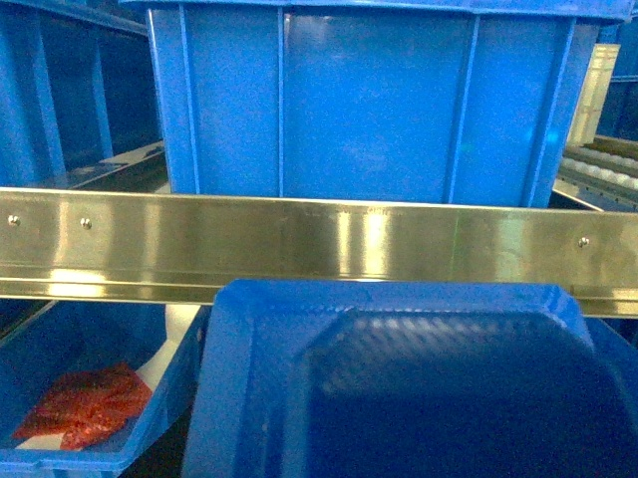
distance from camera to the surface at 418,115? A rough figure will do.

approx. 30 cm

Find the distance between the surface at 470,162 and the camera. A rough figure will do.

approx. 32 cm

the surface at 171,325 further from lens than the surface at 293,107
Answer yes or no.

yes

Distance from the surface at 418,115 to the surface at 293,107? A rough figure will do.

approx. 9 cm

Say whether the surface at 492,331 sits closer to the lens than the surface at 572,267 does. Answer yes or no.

yes

